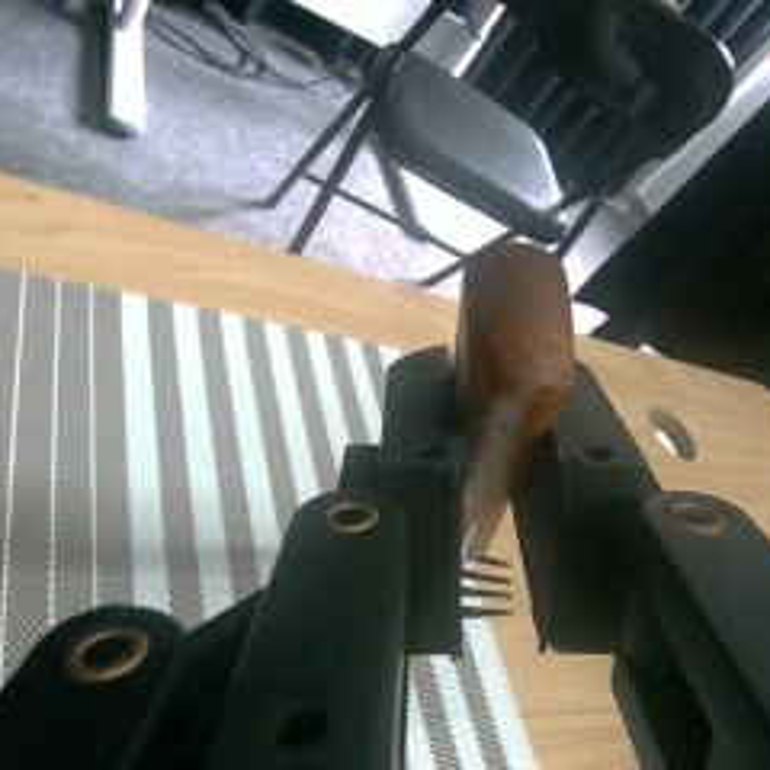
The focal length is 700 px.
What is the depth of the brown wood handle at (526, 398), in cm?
8.7
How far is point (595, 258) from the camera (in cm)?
226.3
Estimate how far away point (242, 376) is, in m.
0.31
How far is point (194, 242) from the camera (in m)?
0.35
